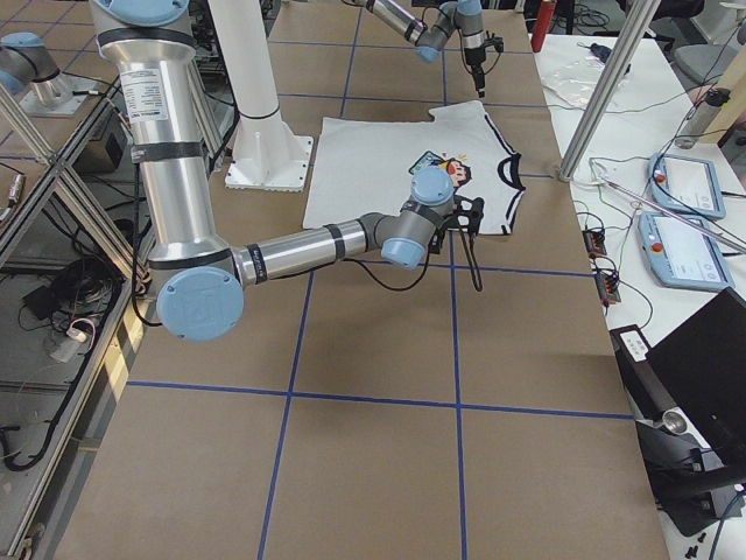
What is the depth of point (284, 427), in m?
0.978
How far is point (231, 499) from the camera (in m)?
0.894
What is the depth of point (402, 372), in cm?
105.3
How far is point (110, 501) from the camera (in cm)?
89.3
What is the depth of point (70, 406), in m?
1.717
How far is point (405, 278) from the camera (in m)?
1.217
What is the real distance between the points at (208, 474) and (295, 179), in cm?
89.4
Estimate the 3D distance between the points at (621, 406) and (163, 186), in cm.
105.2
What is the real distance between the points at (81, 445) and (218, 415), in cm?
118.4
